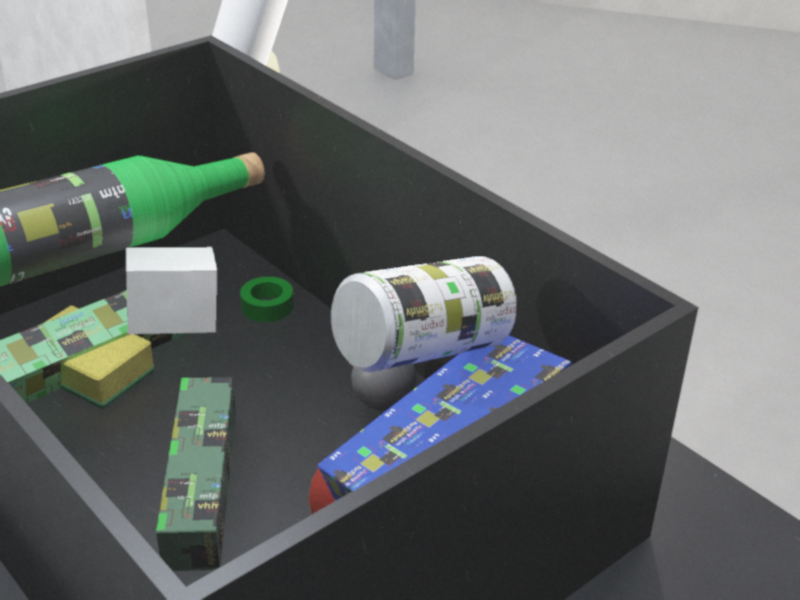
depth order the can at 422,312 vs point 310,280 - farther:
Point 310,280.
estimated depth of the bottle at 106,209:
949 mm.
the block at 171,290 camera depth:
968 mm.
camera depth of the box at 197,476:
856 mm.
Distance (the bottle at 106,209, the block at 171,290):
87 mm.
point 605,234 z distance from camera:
2511 mm.
